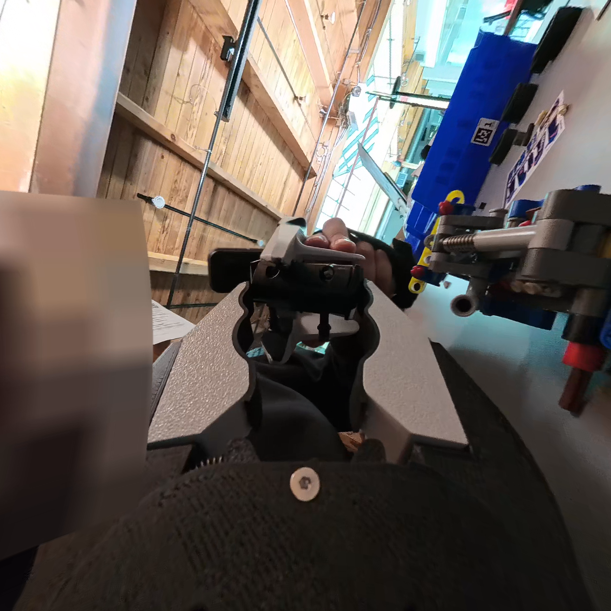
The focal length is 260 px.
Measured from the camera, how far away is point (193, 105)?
2798 millimetres

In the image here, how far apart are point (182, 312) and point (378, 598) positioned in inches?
166.69

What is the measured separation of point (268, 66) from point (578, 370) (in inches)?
192.03

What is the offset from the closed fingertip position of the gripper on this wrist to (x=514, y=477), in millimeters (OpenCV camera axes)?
(44, 51, -98)

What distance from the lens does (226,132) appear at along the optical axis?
10.967 feet

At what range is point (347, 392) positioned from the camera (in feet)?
1.275

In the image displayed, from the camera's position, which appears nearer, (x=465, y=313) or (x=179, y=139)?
(x=465, y=313)

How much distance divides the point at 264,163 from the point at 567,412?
488.0 centimetres

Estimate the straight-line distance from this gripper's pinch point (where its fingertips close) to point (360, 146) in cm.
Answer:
146.3

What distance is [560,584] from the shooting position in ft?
0.136

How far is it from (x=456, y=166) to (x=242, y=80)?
4.002 meters

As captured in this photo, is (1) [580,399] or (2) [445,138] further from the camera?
(2) [445,138]

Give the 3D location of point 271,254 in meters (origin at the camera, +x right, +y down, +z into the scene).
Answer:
(-0.016, -0.023, 0.119)

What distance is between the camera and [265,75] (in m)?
3.578

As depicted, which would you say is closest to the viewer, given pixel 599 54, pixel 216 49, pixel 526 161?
pixel 599 54

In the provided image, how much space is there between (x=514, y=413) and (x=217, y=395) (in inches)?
5.11

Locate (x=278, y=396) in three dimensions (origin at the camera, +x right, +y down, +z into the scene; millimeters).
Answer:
(-35, 119, 336)

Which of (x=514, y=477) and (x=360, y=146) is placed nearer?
(x=514, y=477)

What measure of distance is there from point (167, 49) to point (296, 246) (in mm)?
3485

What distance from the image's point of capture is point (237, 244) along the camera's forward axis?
4267 mm

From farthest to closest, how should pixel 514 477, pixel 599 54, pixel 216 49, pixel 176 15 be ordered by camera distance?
pixel 216 49
pixel 176 15
pixel 599 54
pixel 514 477

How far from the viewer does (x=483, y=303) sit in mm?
126

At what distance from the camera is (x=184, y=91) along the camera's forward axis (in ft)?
8.774

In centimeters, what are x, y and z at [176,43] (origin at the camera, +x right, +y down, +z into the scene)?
(-122.6, -249.4, 244.2)

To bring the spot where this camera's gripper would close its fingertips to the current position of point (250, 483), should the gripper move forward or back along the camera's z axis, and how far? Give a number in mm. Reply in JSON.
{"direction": "back", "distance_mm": 103}

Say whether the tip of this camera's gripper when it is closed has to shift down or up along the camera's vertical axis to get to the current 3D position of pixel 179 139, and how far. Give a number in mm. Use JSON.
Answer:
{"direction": "up", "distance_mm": 1614}

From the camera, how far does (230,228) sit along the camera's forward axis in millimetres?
4096
